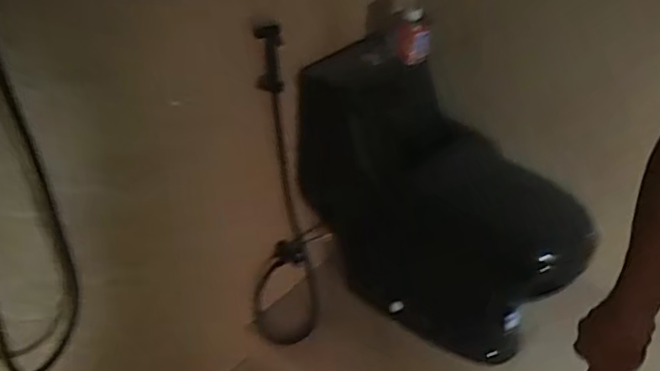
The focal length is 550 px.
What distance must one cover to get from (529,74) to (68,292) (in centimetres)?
133.2

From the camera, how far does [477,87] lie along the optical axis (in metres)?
1.532

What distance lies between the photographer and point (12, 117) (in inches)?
29.80

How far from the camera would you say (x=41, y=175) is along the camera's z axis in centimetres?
84.6

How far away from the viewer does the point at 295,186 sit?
1.432m

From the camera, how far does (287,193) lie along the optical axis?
4.701 feet

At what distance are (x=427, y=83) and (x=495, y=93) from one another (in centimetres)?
28.2

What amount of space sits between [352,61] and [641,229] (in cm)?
83.2

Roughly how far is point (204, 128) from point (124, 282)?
353mm

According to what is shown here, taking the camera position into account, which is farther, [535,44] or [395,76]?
[535,44]

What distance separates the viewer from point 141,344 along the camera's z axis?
45.01 inches

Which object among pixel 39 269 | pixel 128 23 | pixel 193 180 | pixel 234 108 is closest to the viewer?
pixel 39 269

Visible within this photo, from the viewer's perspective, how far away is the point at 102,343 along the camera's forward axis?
1.082 meters

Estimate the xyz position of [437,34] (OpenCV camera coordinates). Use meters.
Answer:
(0.256, -0.358, 1.315)

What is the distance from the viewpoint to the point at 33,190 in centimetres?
84.9

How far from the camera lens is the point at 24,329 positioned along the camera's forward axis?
941mm

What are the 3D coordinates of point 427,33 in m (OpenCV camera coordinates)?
(0.229, -0.356, 1.298)

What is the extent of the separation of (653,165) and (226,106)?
33.34 inches

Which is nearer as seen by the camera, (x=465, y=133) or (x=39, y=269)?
(x=39, y=269)

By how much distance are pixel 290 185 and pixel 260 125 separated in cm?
23.2

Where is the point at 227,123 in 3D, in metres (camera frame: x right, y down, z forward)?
(-0.221, -0.132, 1.187)

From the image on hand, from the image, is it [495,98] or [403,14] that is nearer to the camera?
[403,14]

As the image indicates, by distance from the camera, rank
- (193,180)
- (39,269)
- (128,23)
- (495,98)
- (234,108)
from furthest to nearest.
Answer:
(495,98) → (193,180) → (234,108) → (128,23) → (39,269)
